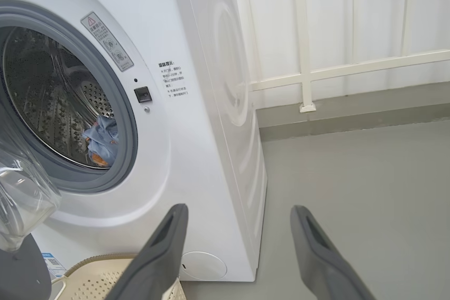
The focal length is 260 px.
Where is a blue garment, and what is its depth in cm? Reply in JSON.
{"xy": [101, 134], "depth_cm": 49.3}
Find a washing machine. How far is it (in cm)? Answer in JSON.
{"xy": [119, 48], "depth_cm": 33.4}
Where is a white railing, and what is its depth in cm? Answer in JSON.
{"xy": [310, 75], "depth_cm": 98.5}
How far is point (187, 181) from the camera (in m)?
0.41
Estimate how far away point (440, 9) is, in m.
0.85
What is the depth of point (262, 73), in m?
1.04
